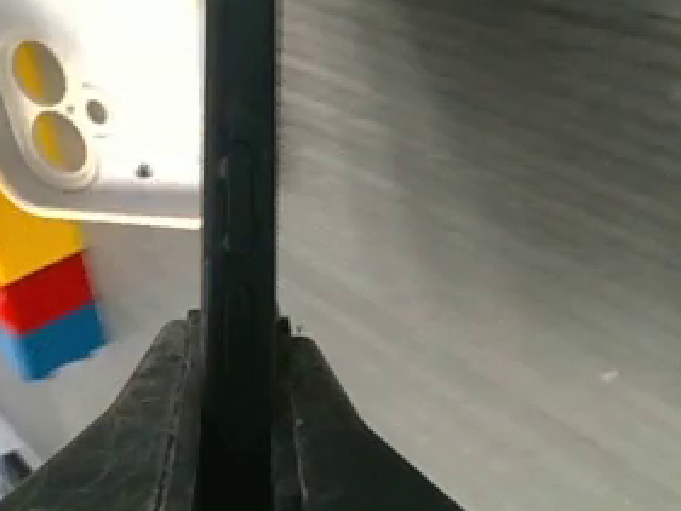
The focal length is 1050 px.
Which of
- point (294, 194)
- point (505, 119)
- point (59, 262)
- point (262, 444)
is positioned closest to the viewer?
point (262, 444)

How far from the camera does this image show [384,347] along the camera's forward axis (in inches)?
8.92

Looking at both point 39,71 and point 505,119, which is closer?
point 505,119

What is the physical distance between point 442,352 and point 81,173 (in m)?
0.096

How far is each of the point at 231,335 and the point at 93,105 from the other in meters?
0.142

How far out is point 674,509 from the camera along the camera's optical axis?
0.176 m

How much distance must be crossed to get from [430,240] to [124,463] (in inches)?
4.50

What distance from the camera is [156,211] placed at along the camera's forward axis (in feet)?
0.781

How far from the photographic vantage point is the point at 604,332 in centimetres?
17.2

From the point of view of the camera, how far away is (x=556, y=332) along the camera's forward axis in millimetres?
182

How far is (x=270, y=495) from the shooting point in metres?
0.087

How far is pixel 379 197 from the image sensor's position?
0.205m

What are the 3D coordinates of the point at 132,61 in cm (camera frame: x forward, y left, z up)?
(22.0, 4.5, 4.1)

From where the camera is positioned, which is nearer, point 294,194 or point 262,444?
point 262,444

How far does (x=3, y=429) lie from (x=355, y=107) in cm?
45.0

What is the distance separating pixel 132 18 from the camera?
0.213m

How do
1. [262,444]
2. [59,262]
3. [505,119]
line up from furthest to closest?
1. [59,262]
2. [505,119]
3. [262,444]

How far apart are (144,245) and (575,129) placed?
0.176 metres

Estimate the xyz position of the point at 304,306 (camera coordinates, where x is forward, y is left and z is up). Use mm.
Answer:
(248, 9, -12)

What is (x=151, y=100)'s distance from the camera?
22.2 centimetres

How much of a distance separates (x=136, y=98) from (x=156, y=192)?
0.024m

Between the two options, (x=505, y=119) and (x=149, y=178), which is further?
(x=149, y=178)

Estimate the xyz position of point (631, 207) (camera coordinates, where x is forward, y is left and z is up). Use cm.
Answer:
(15.6, -4.2, 0.7)
